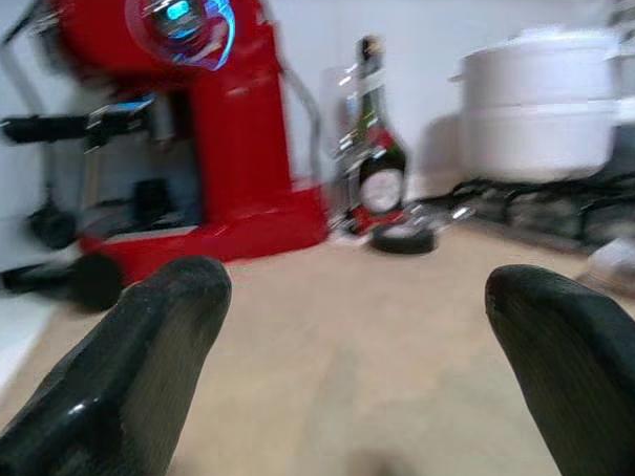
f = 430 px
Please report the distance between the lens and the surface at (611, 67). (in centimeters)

49.9

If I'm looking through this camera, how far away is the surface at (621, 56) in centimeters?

49.9

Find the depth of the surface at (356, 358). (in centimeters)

23.9

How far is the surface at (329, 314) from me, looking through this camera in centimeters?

29.7

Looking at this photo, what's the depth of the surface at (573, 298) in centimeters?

7.4

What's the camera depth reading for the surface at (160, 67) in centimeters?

37.7

